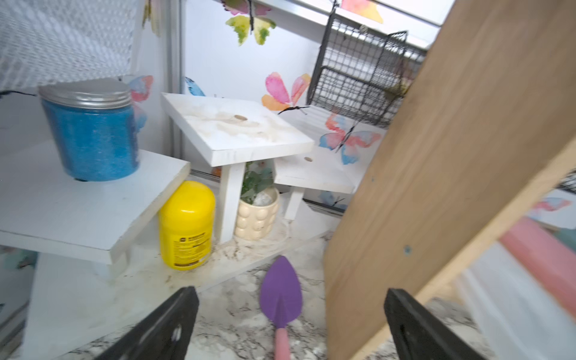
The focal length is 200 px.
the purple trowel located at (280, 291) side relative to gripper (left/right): Left.
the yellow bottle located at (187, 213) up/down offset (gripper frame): 59 millimeters down.
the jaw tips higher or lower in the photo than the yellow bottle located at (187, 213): Lower.
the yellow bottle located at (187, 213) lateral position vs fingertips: 131 millimeters left.
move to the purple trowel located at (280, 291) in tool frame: 16 millimeters left, 212 millimeters down, 160 millimeters forward.
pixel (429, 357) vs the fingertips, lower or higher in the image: Lower.
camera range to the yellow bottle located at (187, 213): 255 millimeters.
